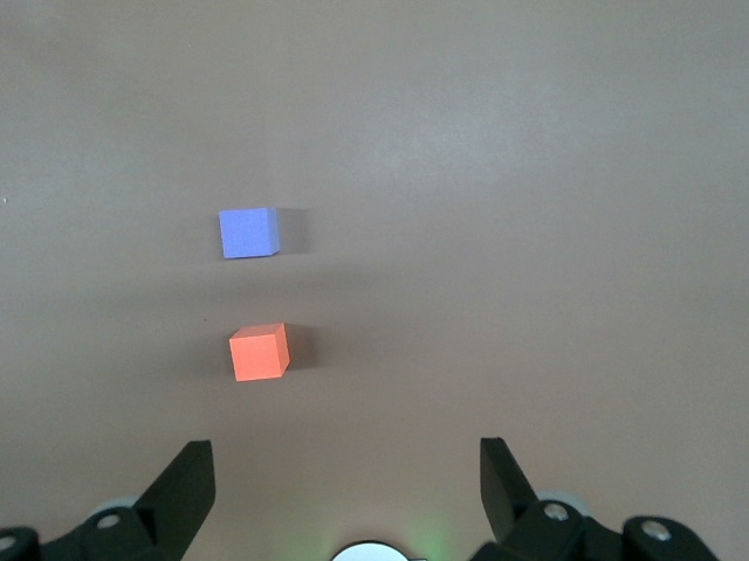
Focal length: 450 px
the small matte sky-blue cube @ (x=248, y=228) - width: 3 inches
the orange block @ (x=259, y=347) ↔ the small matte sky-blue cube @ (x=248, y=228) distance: 6 inches
